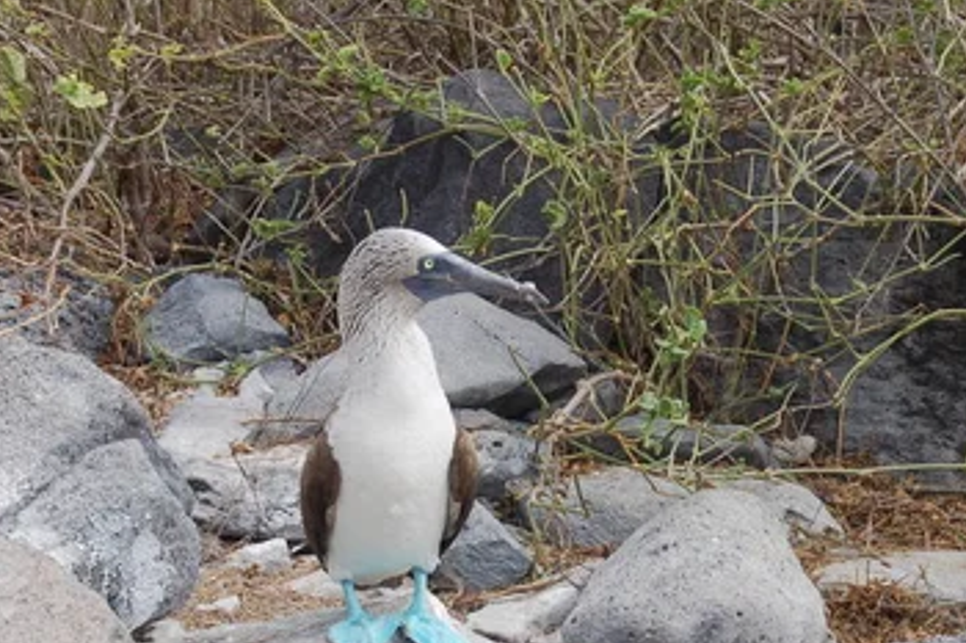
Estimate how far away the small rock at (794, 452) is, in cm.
676.2
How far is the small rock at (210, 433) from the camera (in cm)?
649.2
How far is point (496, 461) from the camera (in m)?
6.09
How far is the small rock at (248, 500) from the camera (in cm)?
595.7
